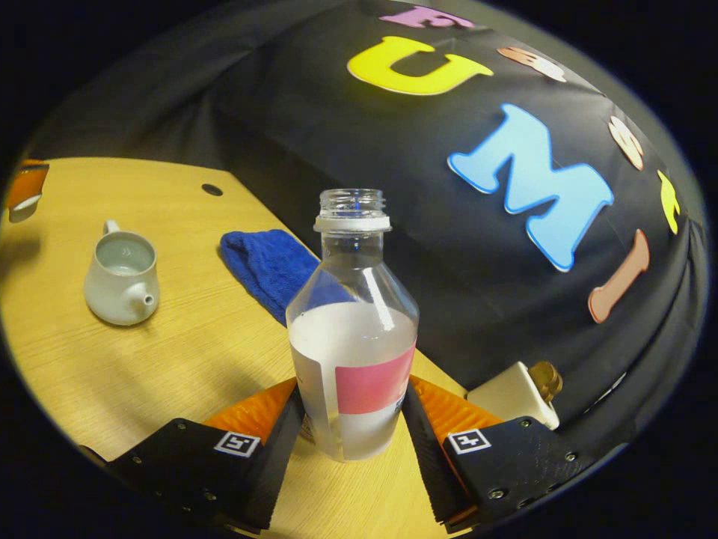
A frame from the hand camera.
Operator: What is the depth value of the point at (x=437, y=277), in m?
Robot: Approx. 0.426 m.
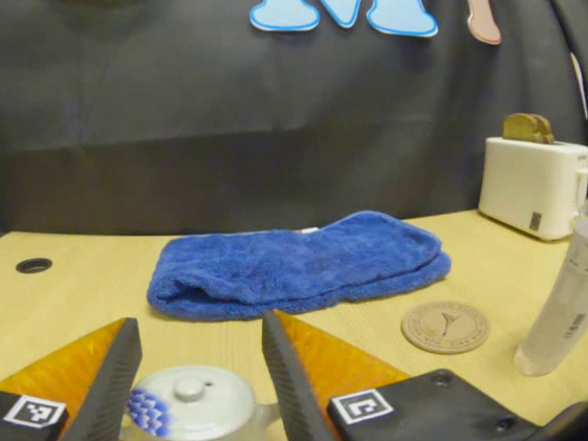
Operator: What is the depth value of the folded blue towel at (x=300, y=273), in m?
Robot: Approx. 0.385 m.
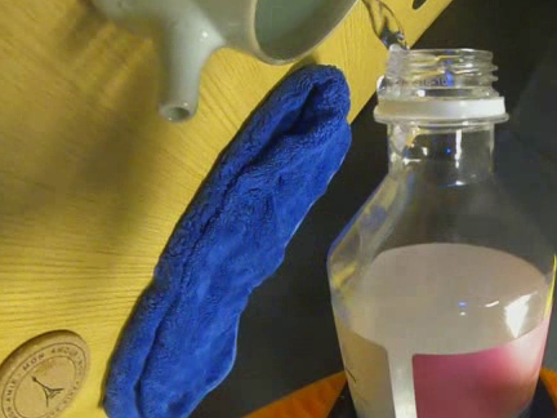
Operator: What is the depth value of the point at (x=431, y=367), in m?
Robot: Approx. 0.076 m.
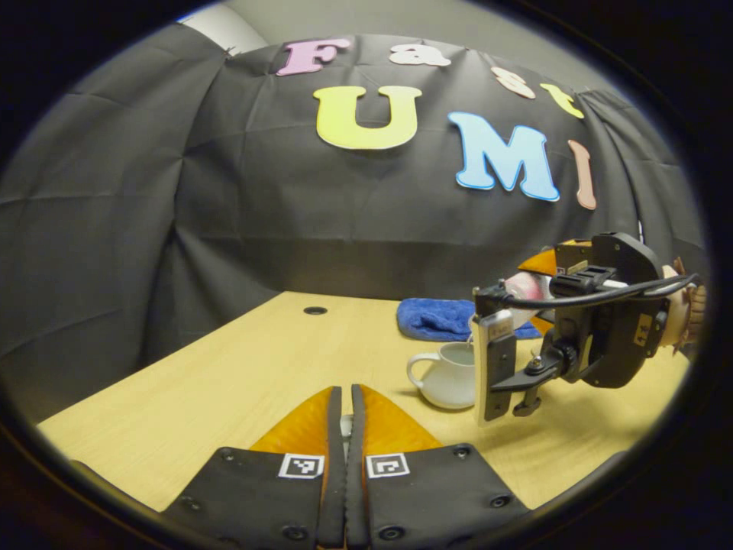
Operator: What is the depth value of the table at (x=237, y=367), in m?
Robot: Approx. 0.286 m.
